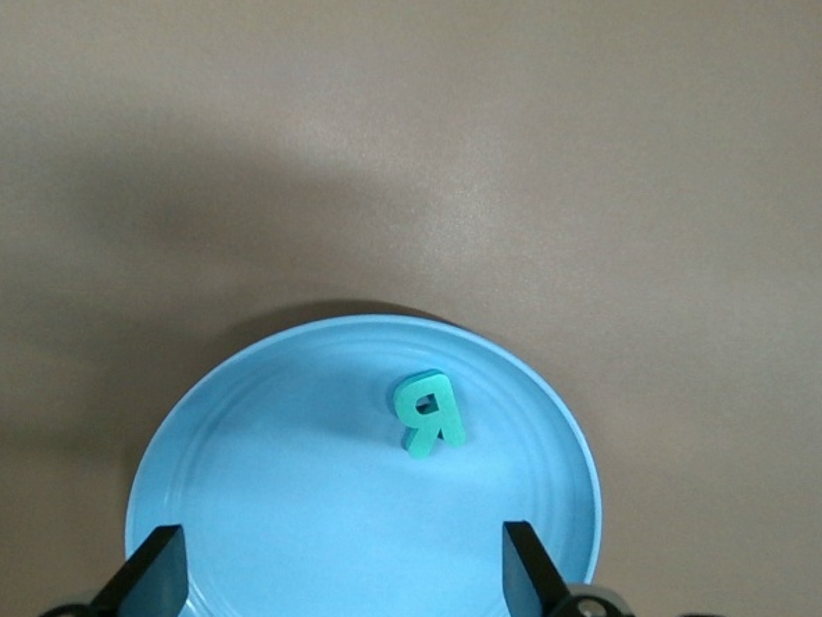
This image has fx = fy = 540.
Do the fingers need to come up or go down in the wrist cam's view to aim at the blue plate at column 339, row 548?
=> Down.
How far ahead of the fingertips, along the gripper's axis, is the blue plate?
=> 74 millimetres.
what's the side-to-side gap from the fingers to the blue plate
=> Left: 7 millimetres.
